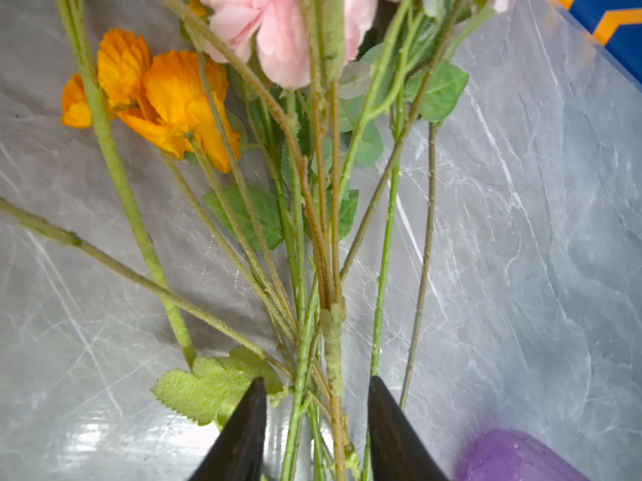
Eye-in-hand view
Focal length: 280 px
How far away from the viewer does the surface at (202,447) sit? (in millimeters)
I'd say 169 mm.
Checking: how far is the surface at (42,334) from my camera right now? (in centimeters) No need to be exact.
It's about 14 cm away.
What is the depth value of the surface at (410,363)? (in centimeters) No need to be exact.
About 23 cm.
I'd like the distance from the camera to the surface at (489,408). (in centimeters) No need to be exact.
27 cm.
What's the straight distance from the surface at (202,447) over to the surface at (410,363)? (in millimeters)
It comes to 159 mm.
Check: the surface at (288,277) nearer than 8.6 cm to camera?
Nope.
